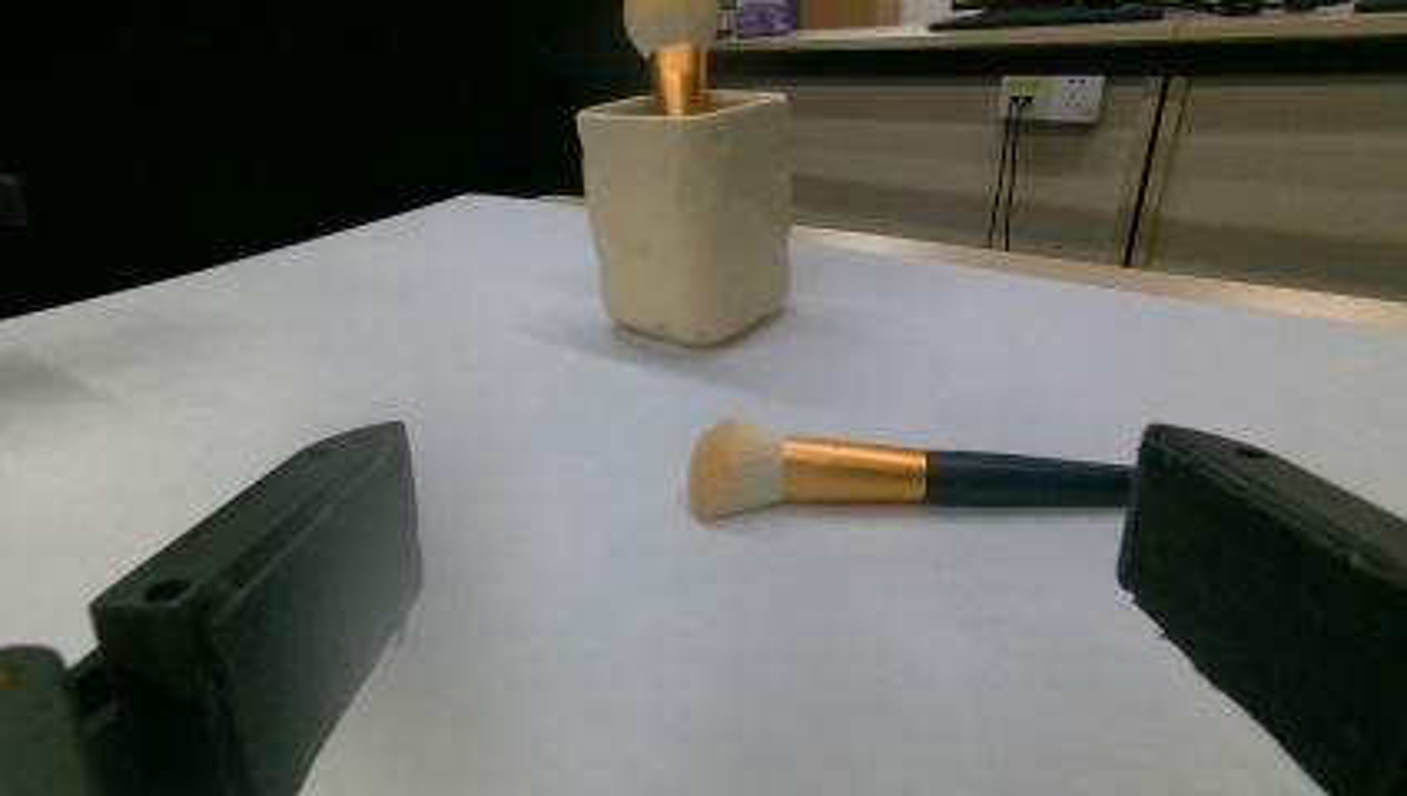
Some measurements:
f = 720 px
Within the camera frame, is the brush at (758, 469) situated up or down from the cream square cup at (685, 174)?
Down.
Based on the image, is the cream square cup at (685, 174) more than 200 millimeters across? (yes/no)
No.
